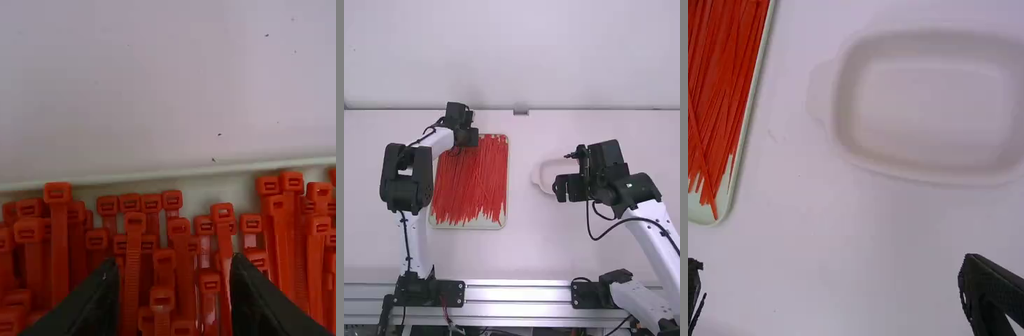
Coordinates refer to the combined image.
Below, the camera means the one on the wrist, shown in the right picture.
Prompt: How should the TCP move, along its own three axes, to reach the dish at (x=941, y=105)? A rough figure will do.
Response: 0.11 meters to the right, then 0.01 meters up, then 0.21 meters forward

